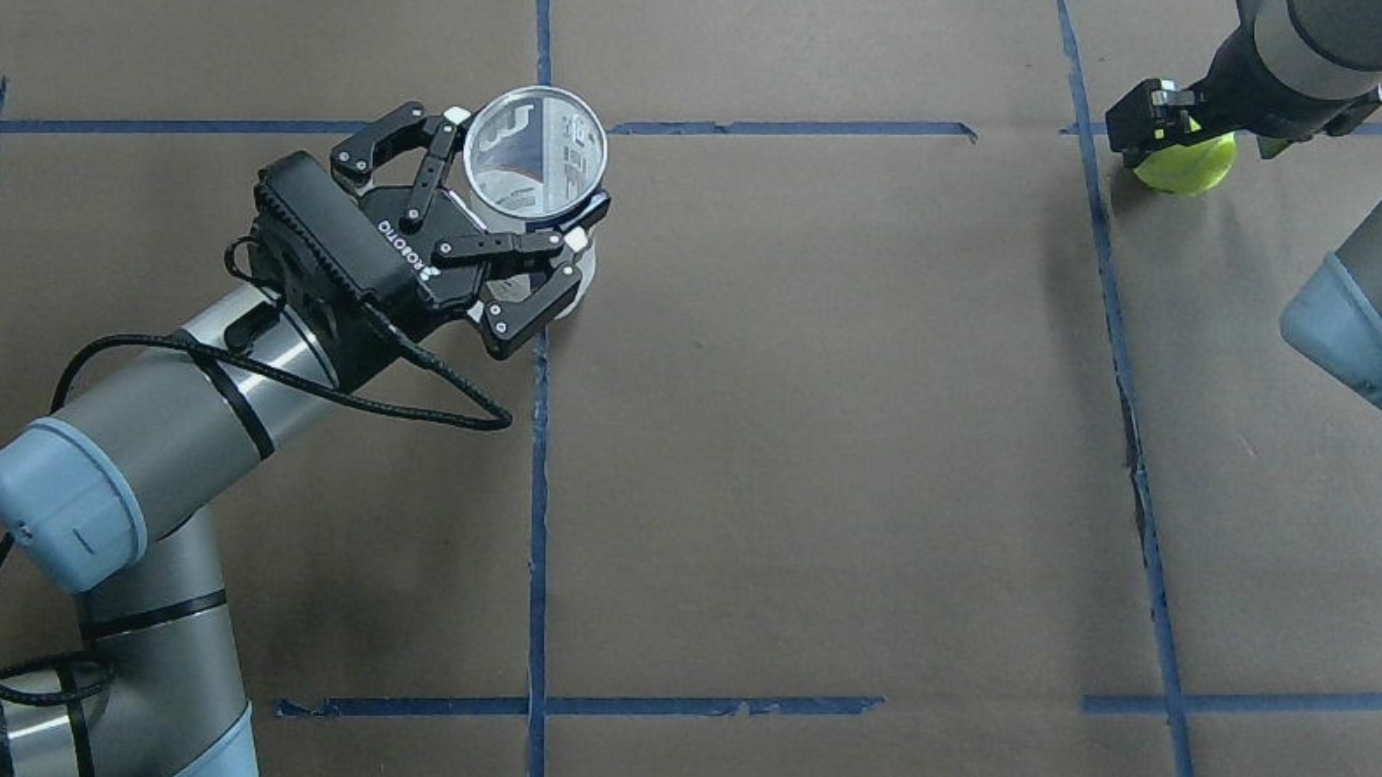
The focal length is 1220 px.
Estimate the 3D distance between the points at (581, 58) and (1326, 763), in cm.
67.2
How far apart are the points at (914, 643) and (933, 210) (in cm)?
30.1
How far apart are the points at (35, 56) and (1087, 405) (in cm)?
79.2
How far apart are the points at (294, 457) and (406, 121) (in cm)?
27.0
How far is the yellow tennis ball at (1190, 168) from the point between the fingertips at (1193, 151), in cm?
2.3
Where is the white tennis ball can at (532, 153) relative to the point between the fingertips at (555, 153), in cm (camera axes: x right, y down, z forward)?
-1.5, -0.6, 6.5
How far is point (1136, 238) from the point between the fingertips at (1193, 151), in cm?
7.0
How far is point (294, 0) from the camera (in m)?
0.934
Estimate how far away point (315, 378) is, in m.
0.578
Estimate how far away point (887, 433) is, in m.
0.819
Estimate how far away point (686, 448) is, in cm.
81.3
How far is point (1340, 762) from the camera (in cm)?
75.3
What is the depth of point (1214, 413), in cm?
82.3
